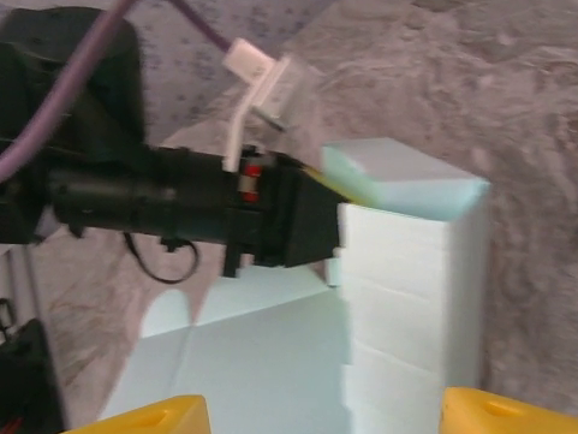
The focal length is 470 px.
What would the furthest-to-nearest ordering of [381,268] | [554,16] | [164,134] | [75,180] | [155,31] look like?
[164,134]
[155,31]
[554,16]
[75,180]
[381,268]

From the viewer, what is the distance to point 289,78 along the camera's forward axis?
268mm

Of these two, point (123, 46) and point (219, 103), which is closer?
point (123, 46)

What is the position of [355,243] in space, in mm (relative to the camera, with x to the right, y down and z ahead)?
(21, 9, 149)

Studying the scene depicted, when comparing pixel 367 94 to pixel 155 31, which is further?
pixel 155 31

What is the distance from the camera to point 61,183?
27.2 cm

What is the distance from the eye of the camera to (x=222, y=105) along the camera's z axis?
2.359ft

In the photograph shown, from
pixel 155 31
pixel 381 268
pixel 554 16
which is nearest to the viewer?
pixel 381 268

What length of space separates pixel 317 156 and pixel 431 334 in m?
0.409

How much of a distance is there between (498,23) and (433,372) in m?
0.518

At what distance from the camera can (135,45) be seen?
237mm

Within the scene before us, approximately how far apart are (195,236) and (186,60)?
53.5cm

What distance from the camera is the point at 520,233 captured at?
0.354 meters

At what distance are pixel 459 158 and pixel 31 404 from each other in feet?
1.607

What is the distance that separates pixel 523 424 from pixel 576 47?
1.628 ft

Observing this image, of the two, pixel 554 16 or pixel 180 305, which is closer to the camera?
pixel 180 305

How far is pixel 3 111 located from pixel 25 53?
3.9cm

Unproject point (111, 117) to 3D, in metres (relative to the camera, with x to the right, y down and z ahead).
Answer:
(-0.089, -0.050, 0.243)

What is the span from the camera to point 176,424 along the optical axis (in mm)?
76

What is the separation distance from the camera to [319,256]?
284 millimetres

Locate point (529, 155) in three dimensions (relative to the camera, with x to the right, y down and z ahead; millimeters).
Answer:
(209, -53, 397)

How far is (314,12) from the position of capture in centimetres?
81.3

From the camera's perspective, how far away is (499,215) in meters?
0.373
